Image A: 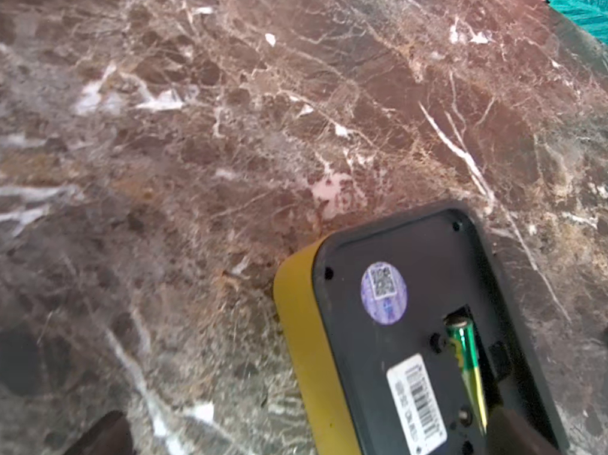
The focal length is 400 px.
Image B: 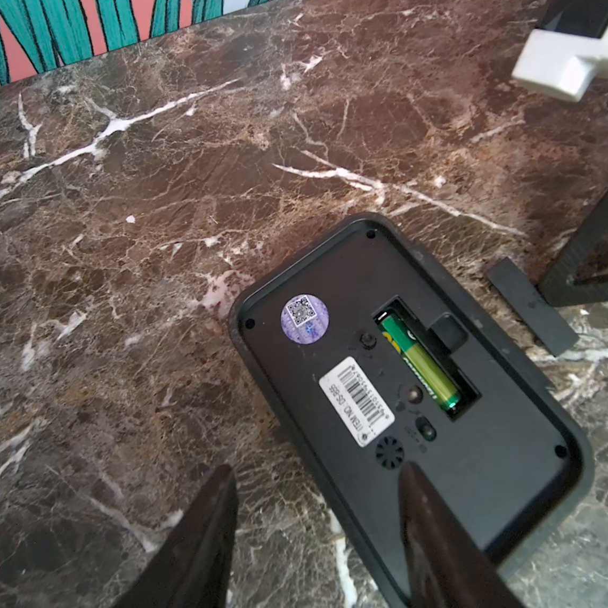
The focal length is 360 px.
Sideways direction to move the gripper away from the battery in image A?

left

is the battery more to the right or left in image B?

right

